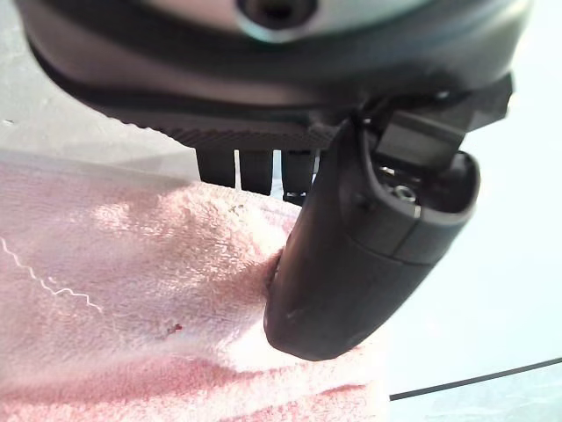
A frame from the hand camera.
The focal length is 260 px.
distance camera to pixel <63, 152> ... 17.7 centimetres
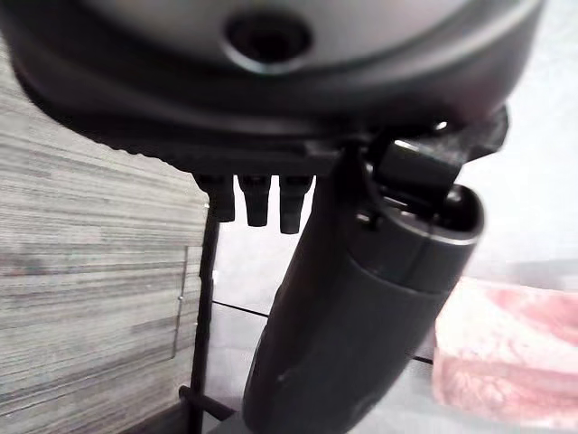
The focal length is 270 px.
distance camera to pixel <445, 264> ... 5.5 centimetres
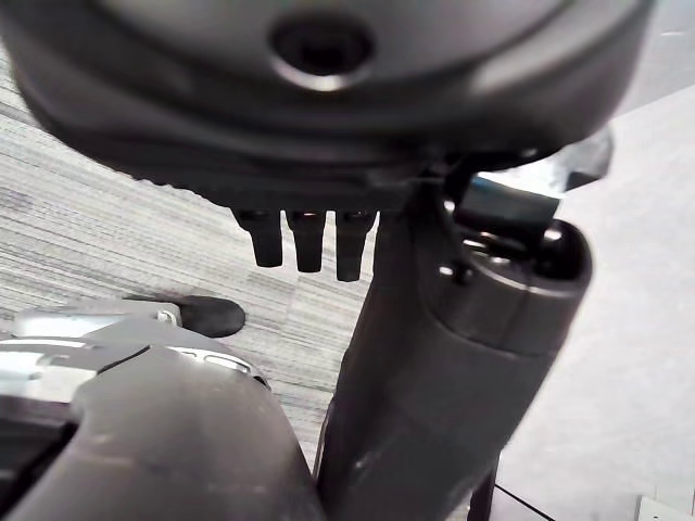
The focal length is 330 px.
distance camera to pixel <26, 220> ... 46.7 centimetres
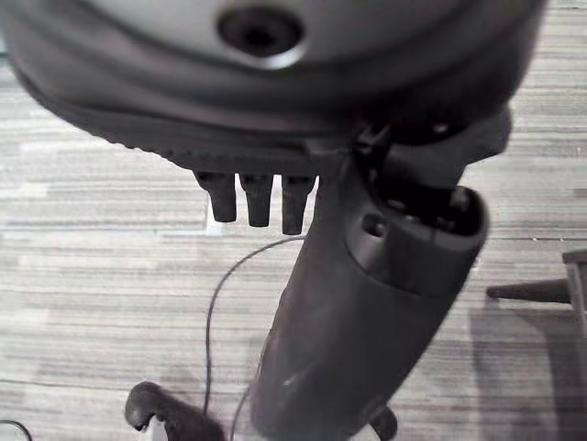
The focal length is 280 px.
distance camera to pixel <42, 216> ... 64.1 centimetres
